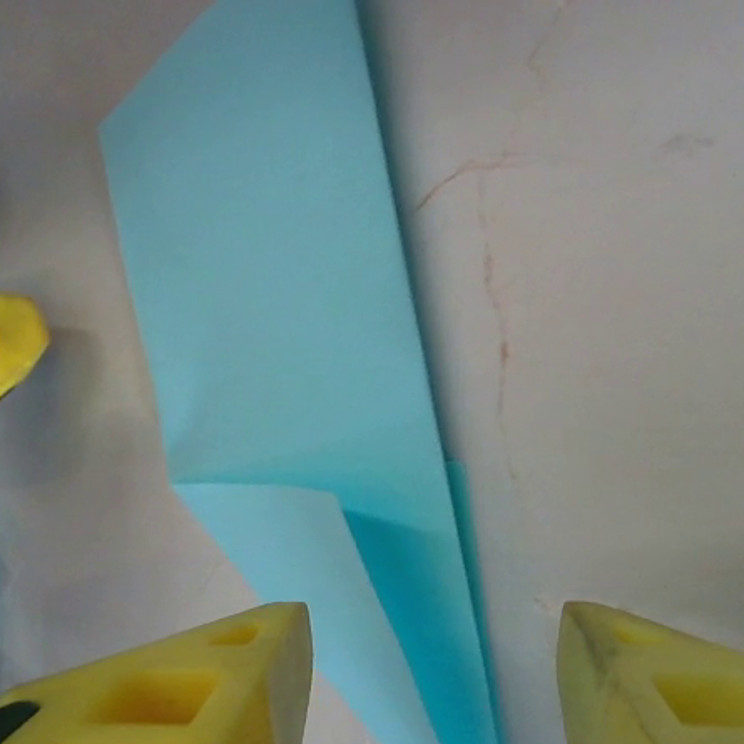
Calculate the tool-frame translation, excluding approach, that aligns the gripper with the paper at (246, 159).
Left by 0.046m and up by 0.053m
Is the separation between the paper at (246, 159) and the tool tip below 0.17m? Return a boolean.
True
